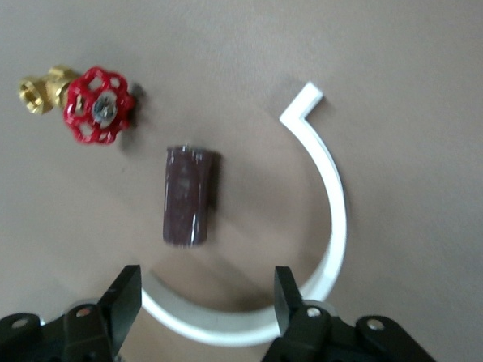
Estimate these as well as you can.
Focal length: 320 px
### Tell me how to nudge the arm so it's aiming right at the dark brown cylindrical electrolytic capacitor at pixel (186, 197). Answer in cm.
1.4 to the left / 4.3 up

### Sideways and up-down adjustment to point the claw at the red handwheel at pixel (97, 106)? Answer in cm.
6.8 to the left / 9.9 up

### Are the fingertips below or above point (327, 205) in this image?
below

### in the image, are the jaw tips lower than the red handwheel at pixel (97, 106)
yes

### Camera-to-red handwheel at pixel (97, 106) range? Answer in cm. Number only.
19.0

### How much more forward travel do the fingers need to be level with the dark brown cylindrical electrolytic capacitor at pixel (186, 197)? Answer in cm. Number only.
3.7

